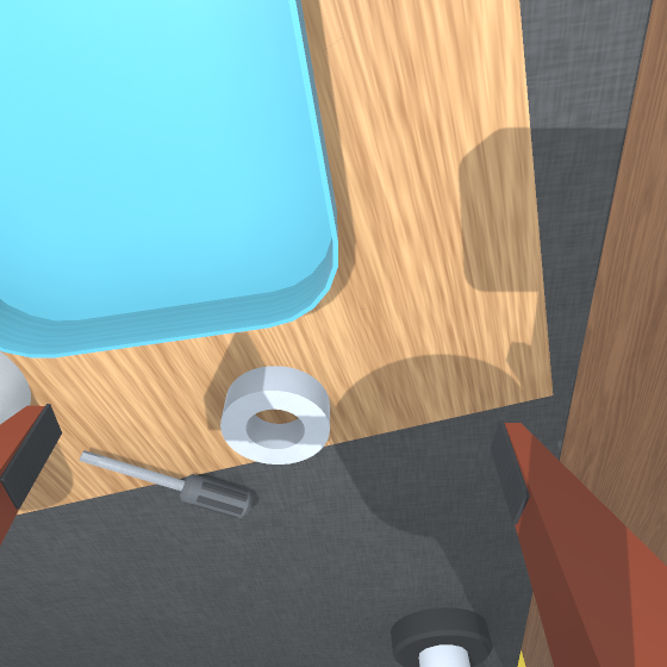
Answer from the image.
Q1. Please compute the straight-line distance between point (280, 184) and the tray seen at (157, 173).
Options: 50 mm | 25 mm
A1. 50 mm

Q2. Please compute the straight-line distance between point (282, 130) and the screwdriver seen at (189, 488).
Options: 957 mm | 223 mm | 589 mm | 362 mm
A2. 223 mm

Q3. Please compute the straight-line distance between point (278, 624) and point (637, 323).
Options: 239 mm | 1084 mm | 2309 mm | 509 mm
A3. 1084 mm

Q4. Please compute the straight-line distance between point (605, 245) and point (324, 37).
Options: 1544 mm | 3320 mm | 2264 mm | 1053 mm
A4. 1053 mm

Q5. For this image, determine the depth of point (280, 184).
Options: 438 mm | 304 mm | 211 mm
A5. 211 mm

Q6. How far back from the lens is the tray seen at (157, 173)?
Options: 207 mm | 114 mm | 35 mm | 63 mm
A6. 207 mm

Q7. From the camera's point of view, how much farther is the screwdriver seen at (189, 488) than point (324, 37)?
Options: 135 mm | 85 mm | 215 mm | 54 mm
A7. 135 mm

